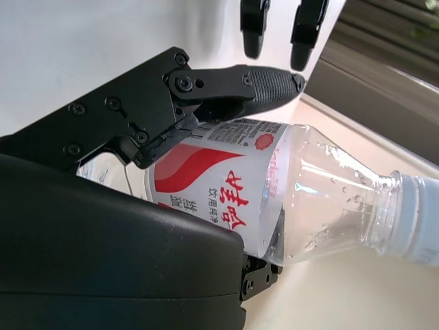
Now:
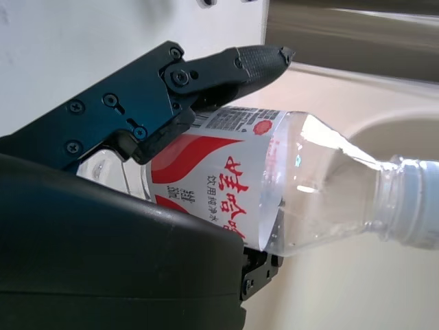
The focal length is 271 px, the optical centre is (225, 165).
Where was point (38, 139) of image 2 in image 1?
on the gripper
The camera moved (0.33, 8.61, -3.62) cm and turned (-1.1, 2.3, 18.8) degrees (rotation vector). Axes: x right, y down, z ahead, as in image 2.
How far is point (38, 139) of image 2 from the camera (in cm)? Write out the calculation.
In image 1: it moves with the camera, so can't triangulate
Depth by eye: about 6.8 cm
